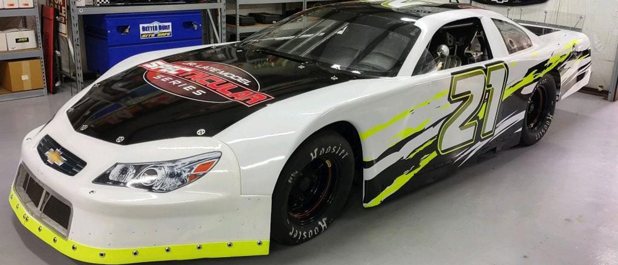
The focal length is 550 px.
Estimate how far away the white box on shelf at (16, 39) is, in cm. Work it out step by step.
Endpoints: (0, 40), (35, 37)
True size ~ 35.3 cm
Size in the image = sqrt((35 - 0)**2 + (40 - 37)**2) = 35 px
Distance = focal length * true size / size in the image = 550 * 35.3 / 35 = 554.7 cm
